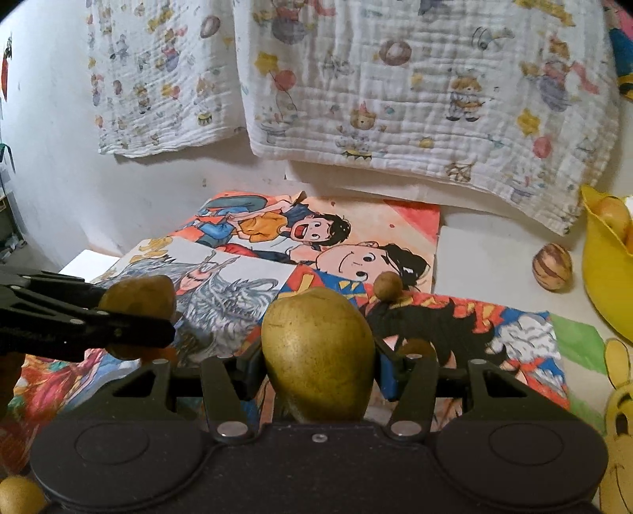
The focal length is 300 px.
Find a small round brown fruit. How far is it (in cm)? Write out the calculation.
Pixel: (389, 285)
Edge pixels: (388, 271), (388, 303)
Size in pixels = 303 - 271 = 32 px
Physical size: about 2.8 cm
Distance = focal length * physical size / size in pixels = 300 * 2.8 / 32 = 26.2 cm
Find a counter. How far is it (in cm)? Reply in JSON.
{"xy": [483, 253], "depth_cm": 31.4}
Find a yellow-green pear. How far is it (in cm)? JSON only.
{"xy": [319, 356], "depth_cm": 10.5}
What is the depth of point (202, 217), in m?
0.430
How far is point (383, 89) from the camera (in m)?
0.282
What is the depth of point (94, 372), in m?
0.212
